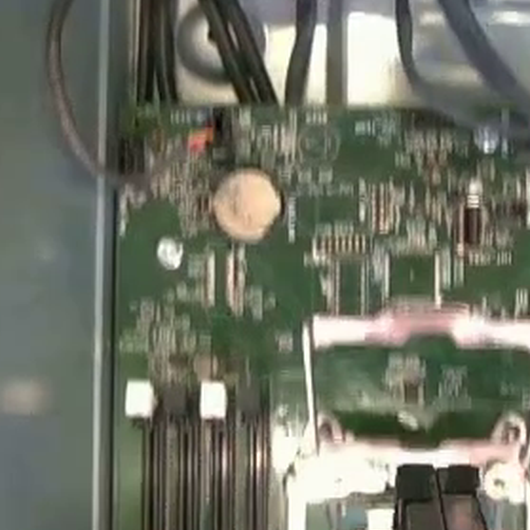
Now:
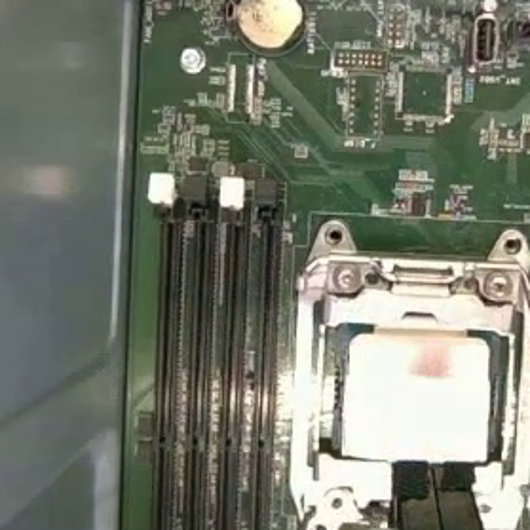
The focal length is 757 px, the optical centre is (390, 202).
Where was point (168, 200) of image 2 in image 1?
[146, 411]
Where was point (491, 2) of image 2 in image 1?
[476, 187]
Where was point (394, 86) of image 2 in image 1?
[379, 270]
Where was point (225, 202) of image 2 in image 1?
[206, 411]
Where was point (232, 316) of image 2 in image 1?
[219, 529]
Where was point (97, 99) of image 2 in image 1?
[69, 315]
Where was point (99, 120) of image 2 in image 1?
[72, 335]
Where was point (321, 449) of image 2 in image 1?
out of view
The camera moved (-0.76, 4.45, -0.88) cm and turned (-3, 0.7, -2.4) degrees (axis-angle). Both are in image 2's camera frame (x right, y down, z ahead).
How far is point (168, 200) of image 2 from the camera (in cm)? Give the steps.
Match in image 1: (146, 411)
Lens distortion: small
With the camera's turn undone = (146, 411) rotated by (3, -0.7, 2.4) degrees = (131, 359)
Shift in y = 359 - 200 = 159 px
Pixels from centre = 359 - 202 = 157 px
Depth = (focal length * move down - pixels from centre * move ahead) / shift = (757 * 4.45 - 157 * (-0.88)) / 159 = (3368.65 - (-138.16)) / 159 = 3506.81 / 159 = 22.1 cm
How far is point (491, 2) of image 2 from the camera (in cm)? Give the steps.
Match in image 1: (476, 187)
Lens distortion: small
With the camera's turn undone = (476, 187) rotated by (3, -0.7, 2.4) degrees = (468, 151)
Shift in y = 151 - 2 = 149 px
Pixels from centre = 151 - 202 = -51 px
Depth = (focal length * move down - pixels from centre * move ahead) / shift = (757 * 4.45 - (-51) * (-0.88)) / 149 = (3368.65 - 44.88) / 149 = 3323.77 / 149 = 22.3 cm
